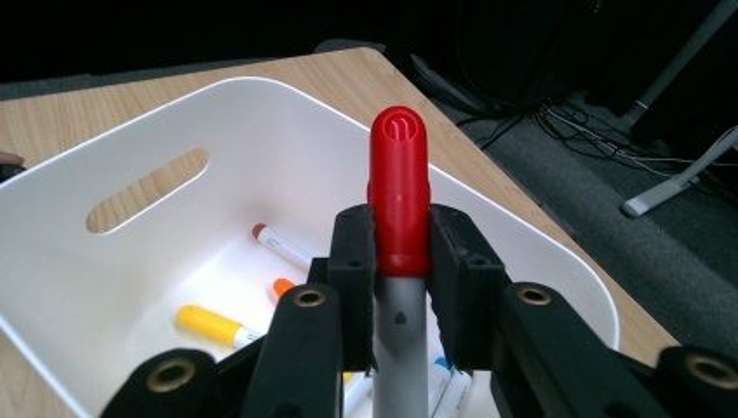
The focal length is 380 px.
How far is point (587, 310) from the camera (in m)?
0.195
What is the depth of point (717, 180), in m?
1.681
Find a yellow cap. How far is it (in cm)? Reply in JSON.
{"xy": [199, 319], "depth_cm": 26.8}
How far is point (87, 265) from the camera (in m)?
0.217
